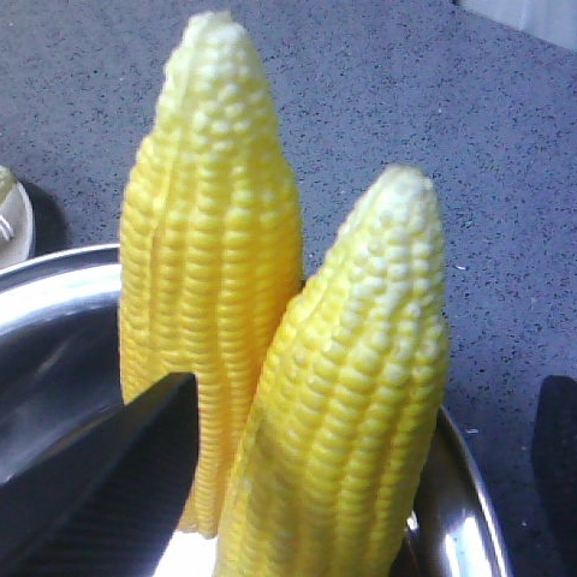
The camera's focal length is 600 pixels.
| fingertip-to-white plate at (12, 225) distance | 0.346 meters. |
